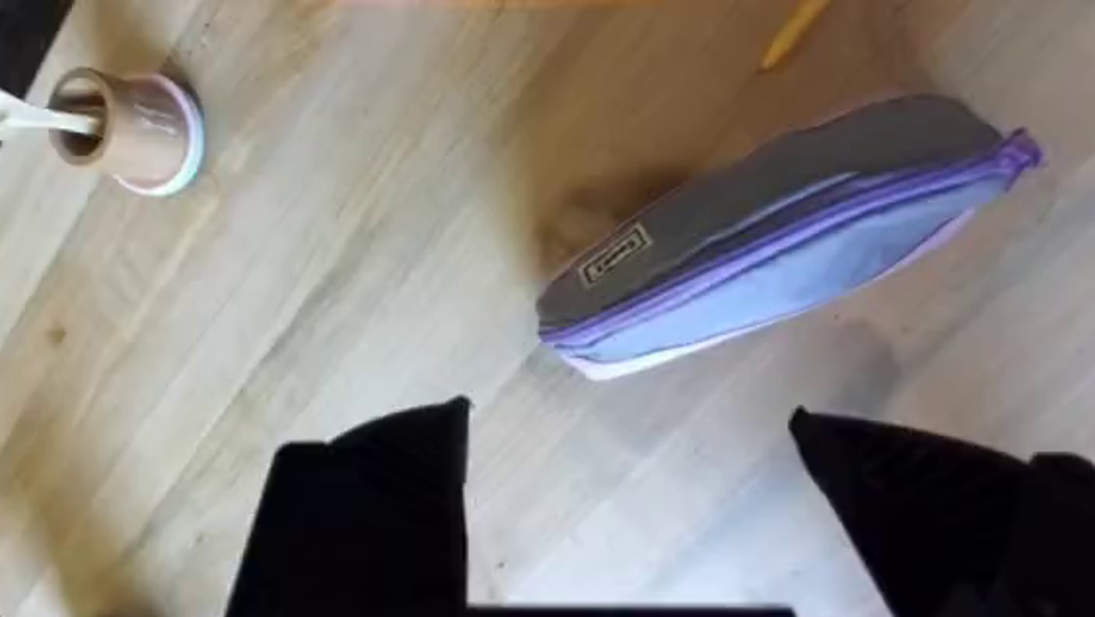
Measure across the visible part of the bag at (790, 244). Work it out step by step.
Physical size ≈ 7.4 cm
Edge pixels: (749, 158), (819, 304)
Size in pixels = √((819 - 749)² + (304 - 158)²) = 162 px
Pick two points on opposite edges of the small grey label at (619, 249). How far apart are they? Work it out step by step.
Physical size ≈ 3.9 cm
Edge pixels: (581, 277), (646, 231)
Size in pixels = √((646 - 581)² + (277 - 231)²) = 80 px
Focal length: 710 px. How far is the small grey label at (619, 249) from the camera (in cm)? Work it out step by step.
Distance from the camera = focal length · physical size / size in pixels = 710 · 3.9 / 80 = 34.6 cm
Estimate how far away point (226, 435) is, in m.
0.519
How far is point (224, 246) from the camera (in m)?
0.493
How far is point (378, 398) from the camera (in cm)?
47.5
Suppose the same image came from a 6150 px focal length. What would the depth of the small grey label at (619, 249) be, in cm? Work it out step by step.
Distance from the camera = focal length · physical size / size in pixels = 6150 · 3.9 / 80 = 299.8 cm
